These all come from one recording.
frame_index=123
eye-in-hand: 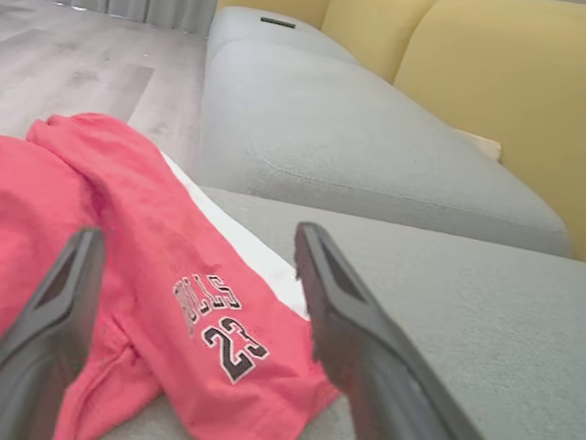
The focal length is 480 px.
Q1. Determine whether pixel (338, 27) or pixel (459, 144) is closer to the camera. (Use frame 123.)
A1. The nearer one is pixel (459, 144).

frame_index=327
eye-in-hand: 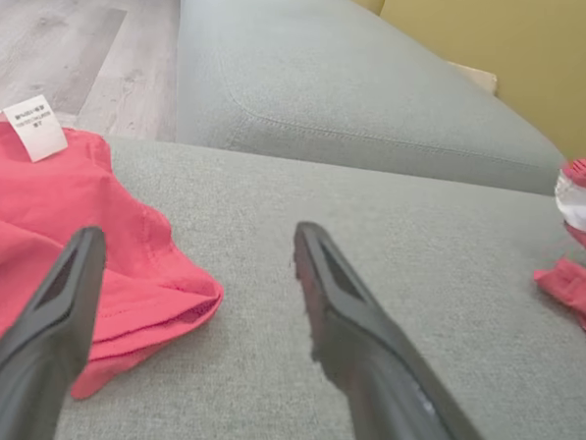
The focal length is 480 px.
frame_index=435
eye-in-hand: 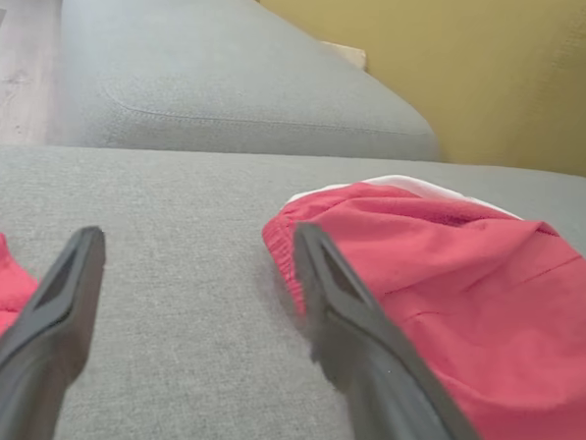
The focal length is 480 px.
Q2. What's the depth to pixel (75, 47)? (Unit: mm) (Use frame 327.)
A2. Estimated at 1559 mm.

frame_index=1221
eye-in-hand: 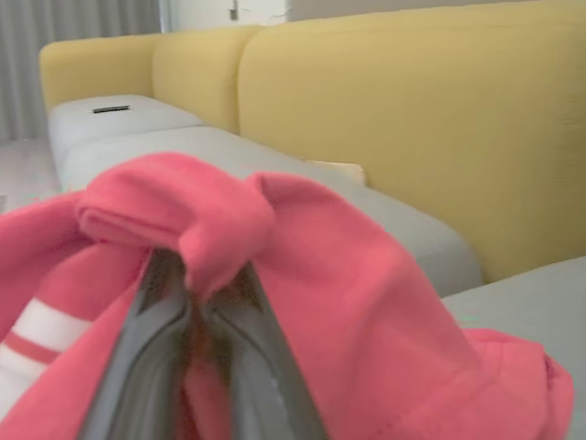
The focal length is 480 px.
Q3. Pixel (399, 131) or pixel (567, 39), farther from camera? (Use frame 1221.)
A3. Pixel (399, 131) is the more distant one.

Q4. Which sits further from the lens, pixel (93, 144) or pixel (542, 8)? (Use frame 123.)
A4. Pixel (542, 8) sits farther back.

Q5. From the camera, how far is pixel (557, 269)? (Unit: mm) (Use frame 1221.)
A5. I'd say 670 mm.

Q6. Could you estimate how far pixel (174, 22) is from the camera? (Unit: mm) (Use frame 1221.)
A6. Roughly 3165 mm from the viewpoint.

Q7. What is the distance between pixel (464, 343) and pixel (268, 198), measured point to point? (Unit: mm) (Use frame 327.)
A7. 158 mm or so.

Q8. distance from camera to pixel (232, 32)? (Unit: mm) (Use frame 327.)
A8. Around 876 mm.

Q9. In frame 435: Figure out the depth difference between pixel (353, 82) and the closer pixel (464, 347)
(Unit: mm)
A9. That's about 583 mm.

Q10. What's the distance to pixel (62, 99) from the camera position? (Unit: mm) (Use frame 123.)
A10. Its depth is about 1590 mm.

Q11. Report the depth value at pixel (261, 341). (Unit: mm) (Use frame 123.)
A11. Looks like 280 mm.

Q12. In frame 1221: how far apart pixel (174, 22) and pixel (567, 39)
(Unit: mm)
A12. Approximately 2932 mm.

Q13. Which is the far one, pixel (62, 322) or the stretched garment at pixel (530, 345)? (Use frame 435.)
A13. The stretched garment at pixel (530, 345) is farther.

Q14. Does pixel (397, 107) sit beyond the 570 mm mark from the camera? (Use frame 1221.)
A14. Yes

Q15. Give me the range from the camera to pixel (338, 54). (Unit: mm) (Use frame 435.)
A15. Maybe 1056 mm.

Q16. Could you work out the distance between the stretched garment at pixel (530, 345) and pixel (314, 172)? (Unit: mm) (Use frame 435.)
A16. About 240 mm.

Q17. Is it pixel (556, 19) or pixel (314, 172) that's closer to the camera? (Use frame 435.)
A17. Going with pixel (314, 172).

